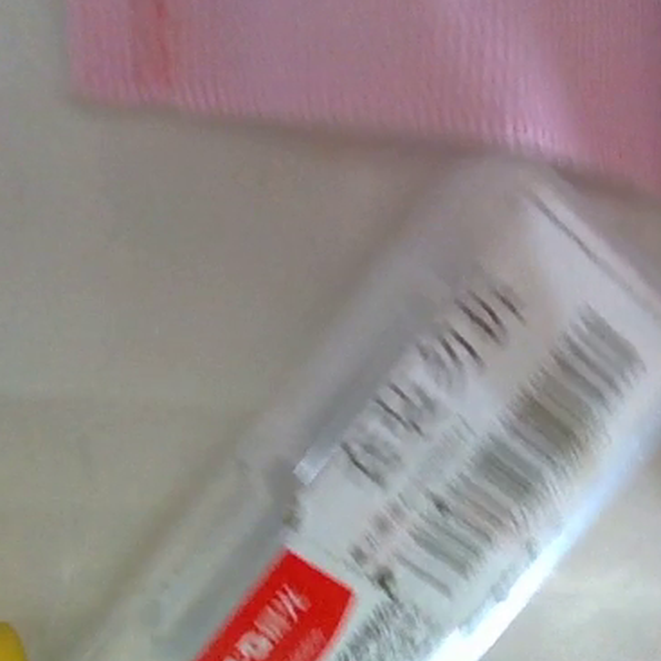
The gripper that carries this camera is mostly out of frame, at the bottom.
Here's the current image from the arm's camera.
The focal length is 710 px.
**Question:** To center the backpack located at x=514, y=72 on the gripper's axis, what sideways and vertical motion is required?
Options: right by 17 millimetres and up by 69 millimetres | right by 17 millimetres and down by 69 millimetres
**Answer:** right by 17 millimetres and up by 69 millimetres

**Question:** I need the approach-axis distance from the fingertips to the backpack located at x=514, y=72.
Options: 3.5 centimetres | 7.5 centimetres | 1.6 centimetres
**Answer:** 3.5 centimetres

